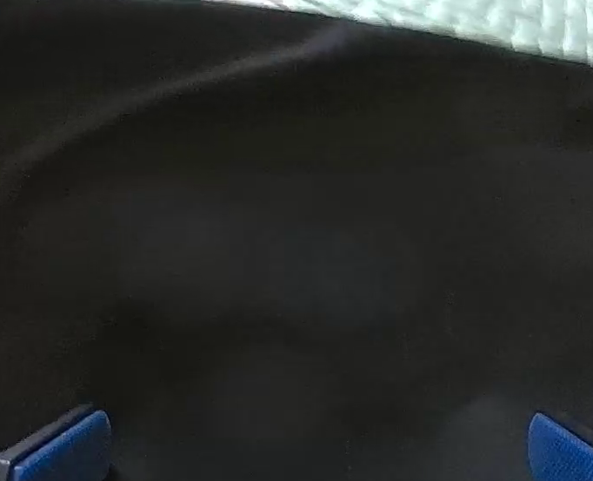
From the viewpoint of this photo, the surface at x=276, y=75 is 23cm away.
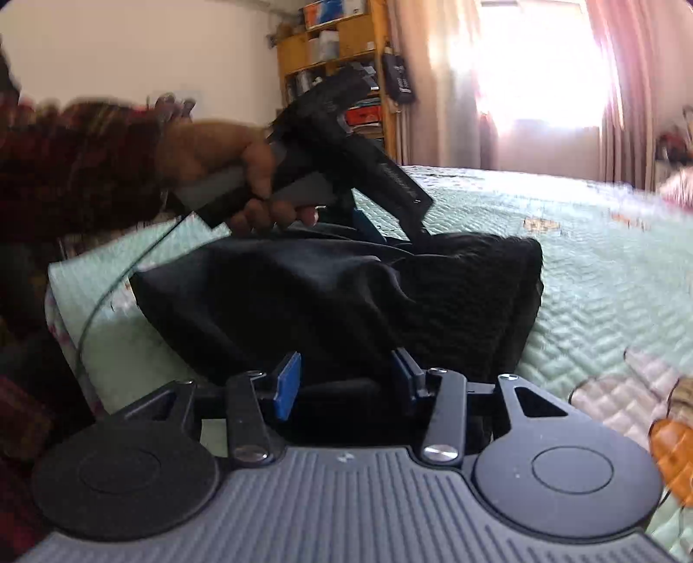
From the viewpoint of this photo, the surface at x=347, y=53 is 208cm away.
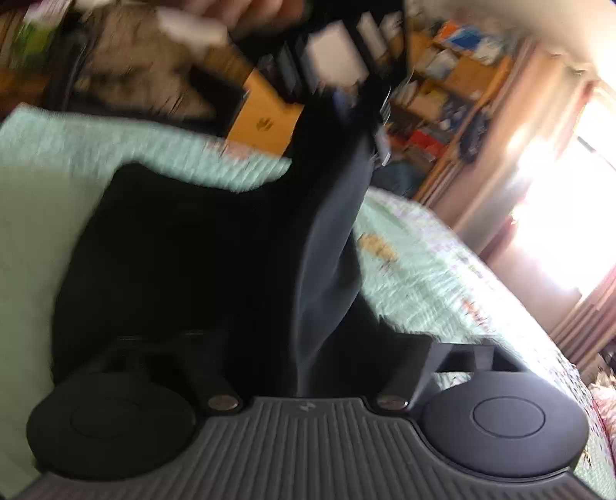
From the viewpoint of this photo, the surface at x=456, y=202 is 205cm away.
